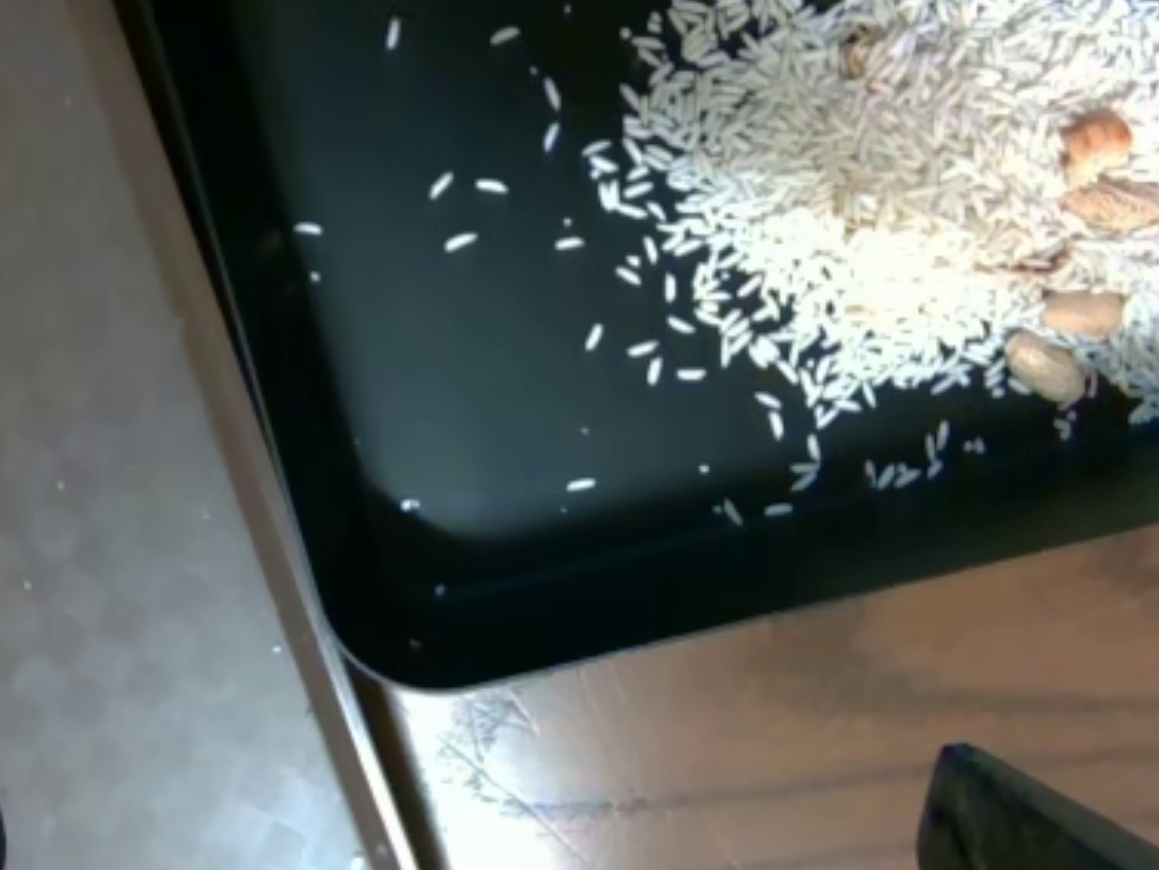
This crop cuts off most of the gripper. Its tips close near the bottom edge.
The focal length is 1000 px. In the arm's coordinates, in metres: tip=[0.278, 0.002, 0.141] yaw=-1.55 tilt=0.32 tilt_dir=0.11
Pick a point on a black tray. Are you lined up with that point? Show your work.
Black tray: pixel (439, 402)
Where the gripper would land: (461, 547)
Offset right in the picture ~ -0.005 m
Offset up in the picture ~ 0.035 m
Picture right, in the arm's axes = (cos(yaw), sin(yaw)) = (cos(-1.55), sin(-1.55)) = (0.021, -1.000)
Picture up, in the arm's axes = (-sin(yaw), cos(yaw)) = (1.000, 0.021)
Move = offset right * picture right + offset up * picture up = -0.005 * (0.021, -1.000) + 0.035 * (1.000, 0.021) = (0.035, 0.006) m
Goal = tip + move = (0.278, 0.002) + (0.035, 0.006) = (0.313, 0.008) m
Distance to move = sqrt(0.035**2 + 0.006**2) = 0.036 m
Lined up (within 0.02 m)? 0.036 >= 0.02, so no
